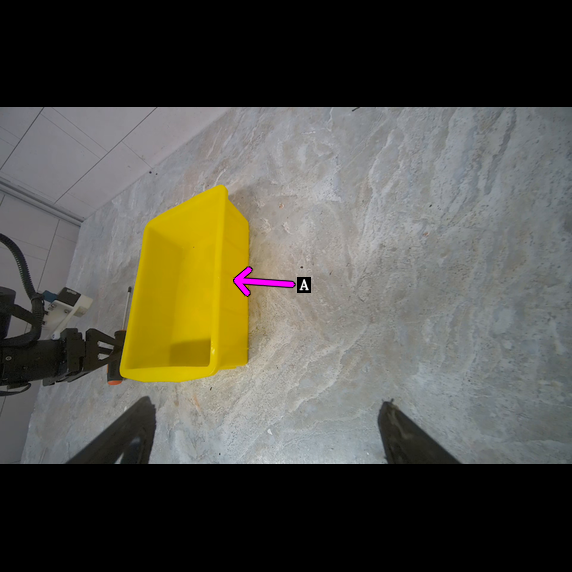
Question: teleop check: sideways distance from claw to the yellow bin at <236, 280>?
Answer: Left 5.7 cm.

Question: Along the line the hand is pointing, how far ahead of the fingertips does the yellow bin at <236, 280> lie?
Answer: 19.8 cm.

